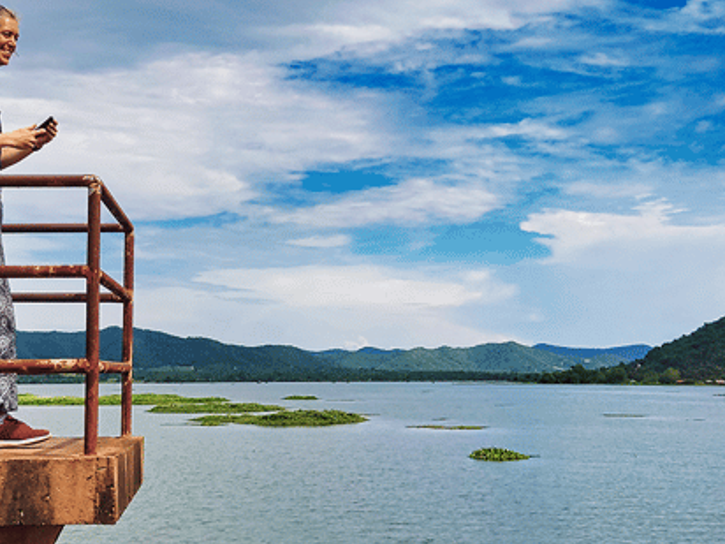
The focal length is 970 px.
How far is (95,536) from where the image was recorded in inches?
1283

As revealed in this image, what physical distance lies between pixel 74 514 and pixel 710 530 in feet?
112

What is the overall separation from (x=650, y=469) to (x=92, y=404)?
178ft

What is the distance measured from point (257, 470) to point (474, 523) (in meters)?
18.9

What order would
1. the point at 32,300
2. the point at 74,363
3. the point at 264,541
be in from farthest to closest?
the point at 264,541 → the point at 32,300 → the point at 74,363

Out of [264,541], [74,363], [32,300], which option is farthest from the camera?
[264,541]

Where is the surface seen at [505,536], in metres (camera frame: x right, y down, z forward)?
(4.61, 8.61, 33.47)

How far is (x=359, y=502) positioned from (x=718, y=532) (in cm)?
1331

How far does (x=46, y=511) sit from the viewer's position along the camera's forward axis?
508cm

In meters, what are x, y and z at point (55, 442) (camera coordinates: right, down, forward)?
(-2.01, 1.11, 6.26)

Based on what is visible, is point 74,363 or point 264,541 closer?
point 74,363

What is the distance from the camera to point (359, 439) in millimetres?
76712

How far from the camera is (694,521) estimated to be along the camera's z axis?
37343 millimetres

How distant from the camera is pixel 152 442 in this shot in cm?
7148

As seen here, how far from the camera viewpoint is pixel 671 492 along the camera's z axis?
45.9 meters

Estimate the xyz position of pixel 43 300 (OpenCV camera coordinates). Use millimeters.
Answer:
(-2250, 200, 6669)

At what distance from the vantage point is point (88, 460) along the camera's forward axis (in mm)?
5123

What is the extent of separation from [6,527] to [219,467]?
49960 mm

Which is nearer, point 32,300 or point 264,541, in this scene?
point 32,300

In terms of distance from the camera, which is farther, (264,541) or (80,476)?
(264,541)

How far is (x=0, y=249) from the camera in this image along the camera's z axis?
627cm

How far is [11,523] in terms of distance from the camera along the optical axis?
5.08 meters

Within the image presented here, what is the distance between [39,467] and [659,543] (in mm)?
30910
